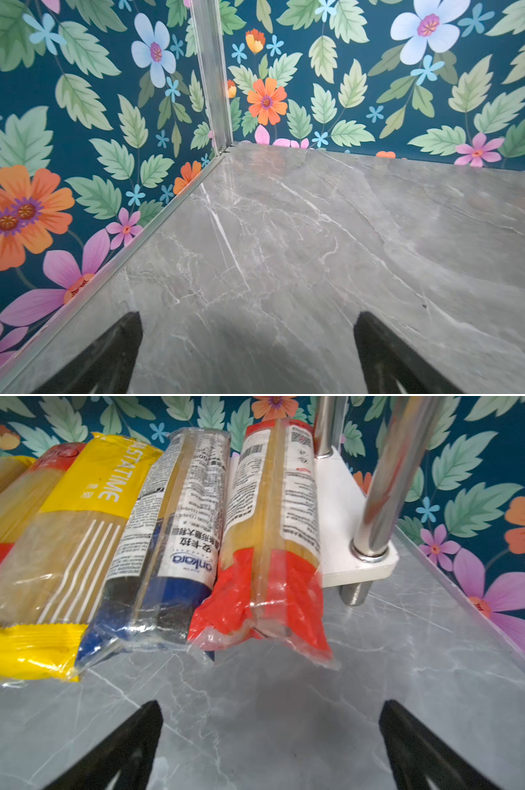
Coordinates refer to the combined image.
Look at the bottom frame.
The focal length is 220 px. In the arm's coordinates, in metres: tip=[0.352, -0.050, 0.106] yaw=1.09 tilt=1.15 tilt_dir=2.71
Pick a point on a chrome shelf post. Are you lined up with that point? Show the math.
Chrome shelf post: at (384, 494)
Going straight down, the gripper lands at: (277, 743)
Error right in the picture: about 0.076 m
Error up in the picture: about 0.107 m
Picture right, in the arm's axes = (cos(yaw), sin(yaw)) = (cos(1.09), sin(1.09)) = (0.462, 0.887)
Picture up, in the arm's axes = (-sin(yaw), cos(yaw)) = (-0.887, 0.462)
Move = error right * picture right + error up * picture up = 0.076 * (0.462, 0.887) + 0.107 * (-0.887, 0.462) = (-0.060, 0.117) m
New position = tip + move = (0.352, -0.050) + (-0.060, 0.117) = (0.292, 0.067) m
Distance to move = sqrt((-0.060)^2 + 0.117^2) = 0.131 m
Lined up (within 0.02 m)? 0.131 >= 0.02, so no
